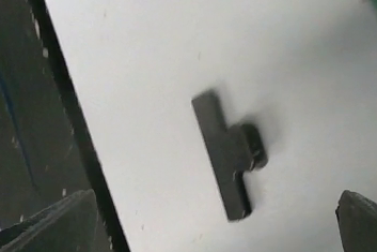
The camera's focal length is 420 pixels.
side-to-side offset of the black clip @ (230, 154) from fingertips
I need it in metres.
right 0.008 metres

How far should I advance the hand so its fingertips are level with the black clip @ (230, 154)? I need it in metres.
roughly 0.116 metres

